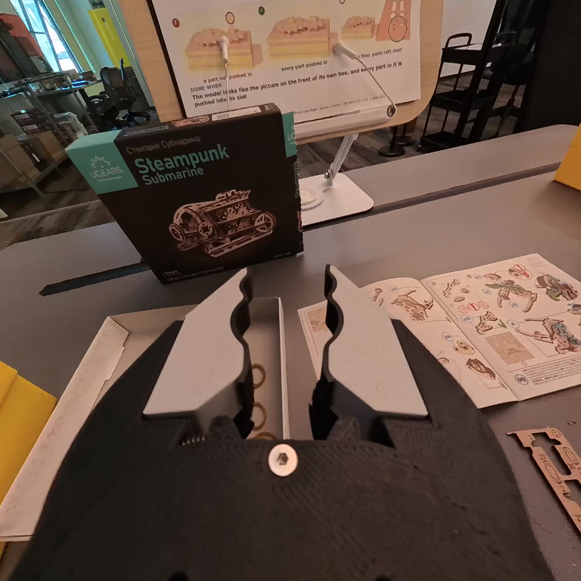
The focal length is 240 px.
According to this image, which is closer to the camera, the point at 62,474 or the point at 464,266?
the point at 62,474

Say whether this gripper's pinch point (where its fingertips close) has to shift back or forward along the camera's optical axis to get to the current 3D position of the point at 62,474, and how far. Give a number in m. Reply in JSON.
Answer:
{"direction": "back", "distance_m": 0.101}

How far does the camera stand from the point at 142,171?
0.748 ft

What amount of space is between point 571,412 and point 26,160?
13.567 ft

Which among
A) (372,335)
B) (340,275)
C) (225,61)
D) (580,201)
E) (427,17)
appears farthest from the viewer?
(580,201)

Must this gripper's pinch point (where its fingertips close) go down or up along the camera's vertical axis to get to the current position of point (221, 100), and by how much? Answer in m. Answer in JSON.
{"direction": "up", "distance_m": 0.195}

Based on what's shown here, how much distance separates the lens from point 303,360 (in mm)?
238

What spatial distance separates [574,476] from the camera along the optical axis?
15.9 cm

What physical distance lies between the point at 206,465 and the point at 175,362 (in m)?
0.036

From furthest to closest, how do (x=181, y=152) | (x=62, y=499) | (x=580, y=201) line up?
(x=580, y=201), (x=181, y=152), (x=62, y=499)

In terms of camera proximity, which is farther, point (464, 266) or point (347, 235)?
point (347, 235)

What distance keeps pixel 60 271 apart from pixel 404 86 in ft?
1.805

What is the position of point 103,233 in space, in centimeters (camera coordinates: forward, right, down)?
(44.8, -34.4, -10.5)

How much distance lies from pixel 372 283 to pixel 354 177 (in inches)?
12.41

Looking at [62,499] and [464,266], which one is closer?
[62,499]

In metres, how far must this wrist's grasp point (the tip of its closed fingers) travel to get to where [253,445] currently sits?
0.111

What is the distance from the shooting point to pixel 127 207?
248 mm

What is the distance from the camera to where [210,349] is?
8.1cm

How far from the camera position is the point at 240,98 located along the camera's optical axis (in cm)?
27.1

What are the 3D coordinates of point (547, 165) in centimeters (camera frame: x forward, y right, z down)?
(44.5, 46.9, -22.8)

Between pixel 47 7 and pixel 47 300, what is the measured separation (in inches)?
270.87

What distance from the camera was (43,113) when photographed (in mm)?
3079

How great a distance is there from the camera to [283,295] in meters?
0.299

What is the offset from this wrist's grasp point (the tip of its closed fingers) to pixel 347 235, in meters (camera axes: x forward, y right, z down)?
(0.213, 0.086, -0.068)

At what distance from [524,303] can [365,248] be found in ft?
0.589

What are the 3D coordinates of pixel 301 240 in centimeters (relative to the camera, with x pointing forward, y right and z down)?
(33.2, 1.5, -6.8)

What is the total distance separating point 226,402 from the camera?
6.9 centimetres
